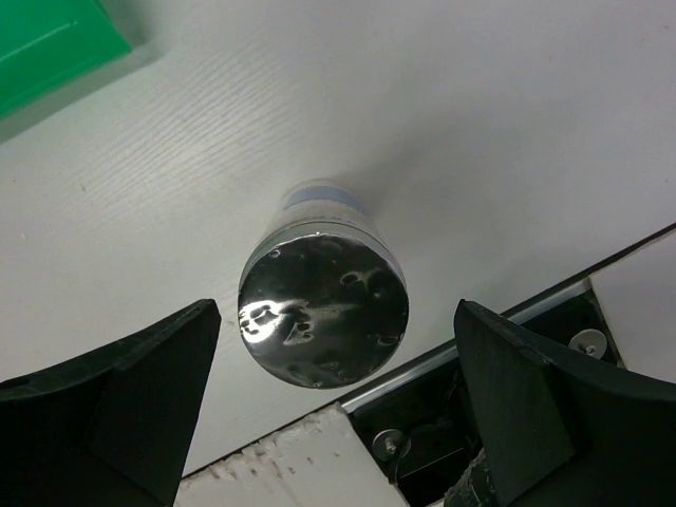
**Question:** How far away does the metal rail at (x=547, y=302) sit from the point where this was shot in cm? Roughly is fine.
**Answer:** About 30 cm.

**Question:** please estimate depth for the spot at pixel (x=216, y=399)
I need it in cm. Roughly is fine.
**Answer:** About 31 cm.

**Question:** Give the depth of the spot at pixel (x=389, y=242) relative to the camera. I need it in cm. Roughly is fine.
**Answer:** About 28 cm.

**Question:** Order the spot at pixel (x=330, y=304) and the spot at pixel (x=175, y=372) by distance to the camera: which is closest?
**Answer:** The spot at pixel (x=175, y=372).

**Question:** What's the range from the camera to the spot at pixel (x=586, y=448) in cm? Roughly is fine.
**Answer:** About 7 cm.

